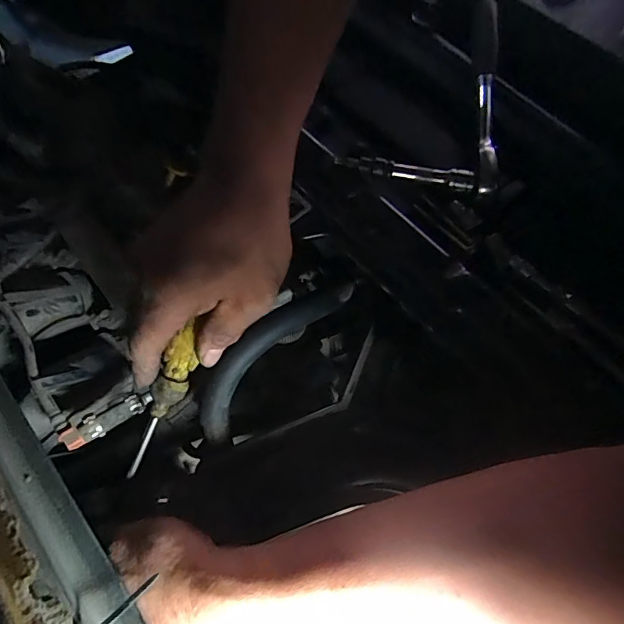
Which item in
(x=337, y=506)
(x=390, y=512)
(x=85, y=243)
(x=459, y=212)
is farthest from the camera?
(x=85, y=243)

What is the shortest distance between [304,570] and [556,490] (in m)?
0.14

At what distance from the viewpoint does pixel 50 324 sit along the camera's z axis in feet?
1.27

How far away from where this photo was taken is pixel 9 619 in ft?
0.56

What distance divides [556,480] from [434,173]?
22.9cm

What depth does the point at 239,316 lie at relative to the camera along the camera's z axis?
27.6 centimetres

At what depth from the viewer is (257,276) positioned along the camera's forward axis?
26.1 cm

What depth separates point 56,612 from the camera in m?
0.21

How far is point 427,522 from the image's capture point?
24.1cm

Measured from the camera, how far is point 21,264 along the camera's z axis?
0.37m

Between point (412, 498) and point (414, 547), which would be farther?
point (412, 498)

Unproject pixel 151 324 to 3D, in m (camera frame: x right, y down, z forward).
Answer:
(-0.090, 0.007, 0.257)

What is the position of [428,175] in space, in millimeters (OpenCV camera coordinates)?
(91, -106, 350)

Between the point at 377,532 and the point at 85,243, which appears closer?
the point at 377,532

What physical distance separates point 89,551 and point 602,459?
28.7cm

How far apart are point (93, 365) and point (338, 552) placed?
24.5 centimetres

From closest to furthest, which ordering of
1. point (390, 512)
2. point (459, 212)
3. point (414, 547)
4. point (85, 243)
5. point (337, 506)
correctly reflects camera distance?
point (414, 547), point (390, 512), point (337, 506), point (459, 212), point (85, 243)

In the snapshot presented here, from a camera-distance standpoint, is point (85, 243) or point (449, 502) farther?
point (85, 243)

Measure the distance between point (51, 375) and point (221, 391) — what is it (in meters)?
0.13

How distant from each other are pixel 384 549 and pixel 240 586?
3.12 inches

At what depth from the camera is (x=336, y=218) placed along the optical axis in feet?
1.14

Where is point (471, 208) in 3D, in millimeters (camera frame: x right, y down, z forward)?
(127, -83, 358)

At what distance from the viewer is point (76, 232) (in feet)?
1.39
